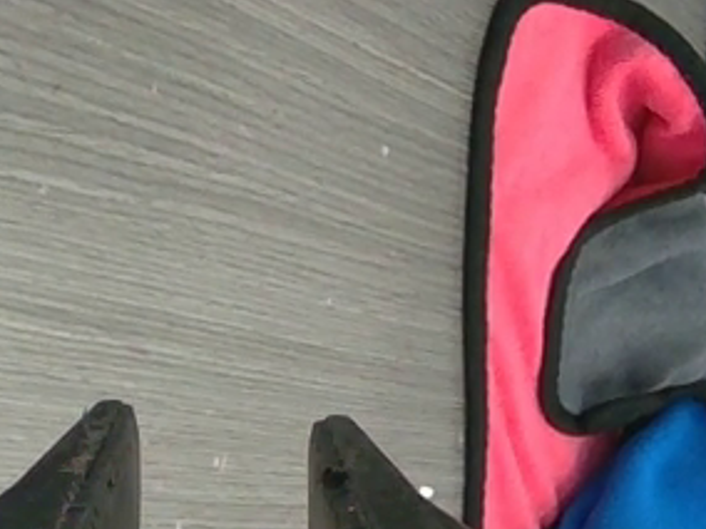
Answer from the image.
Report the depth difference of point (463,55) with respect to point (177,276). Give it in metres.
Answer: From the camera, point (463,55) is more distant than point (177,276) by 0.081 m.
depth from camera for point (558,1)
Give it in metres.
Answer: From where the picture was taken, point (558,1) is about 0.406 m away.
what is distance of point (570,202) to the camera
Give it in metres.
Answer: In this image, the depth of point (570,202) is roughly 0.428 m.
Depth reading at point (463,413) (metres)?
Answer: The estimated depth of point (463,413) from the camera is 0.414 m.
